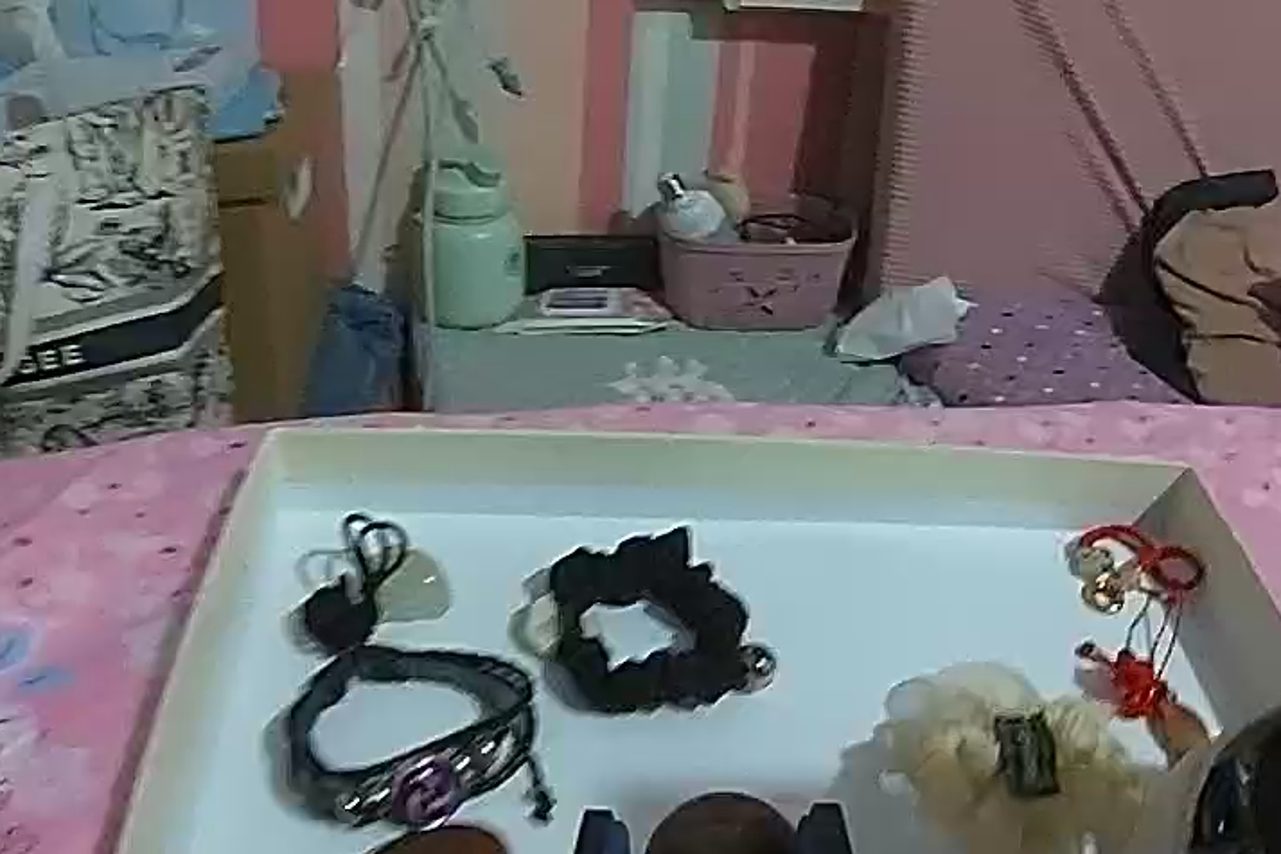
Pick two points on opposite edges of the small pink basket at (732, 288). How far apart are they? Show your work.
Physical size ~ 17.9 cm
Edges: (663, 280), (840, 284)
Size in pixels = sqrt((840 - 663)**2 + (284 - 280)**2) = 177 px
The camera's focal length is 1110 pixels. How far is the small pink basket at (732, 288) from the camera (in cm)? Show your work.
Distance from the camera = focal length * physical size / size in pixels = 1110 * 17.9 / 177 = 112.3 cm
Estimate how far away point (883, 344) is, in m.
1.048
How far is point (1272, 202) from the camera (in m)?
1.103
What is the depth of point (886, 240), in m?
1.050
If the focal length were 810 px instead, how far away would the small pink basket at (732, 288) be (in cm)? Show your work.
Distance from the camera = focal length * physical size / size in pixels = 810 * 17.9 / 177 = 81.9 cm
